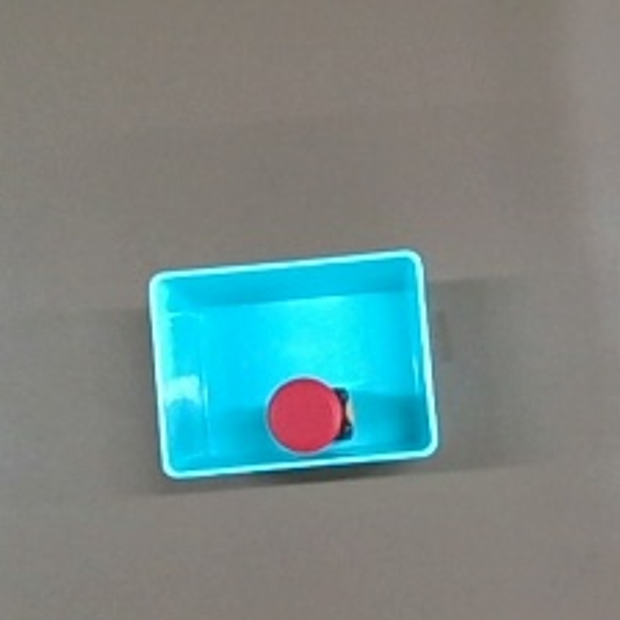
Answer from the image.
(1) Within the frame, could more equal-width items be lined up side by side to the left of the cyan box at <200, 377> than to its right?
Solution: no
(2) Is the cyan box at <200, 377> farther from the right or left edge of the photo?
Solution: right
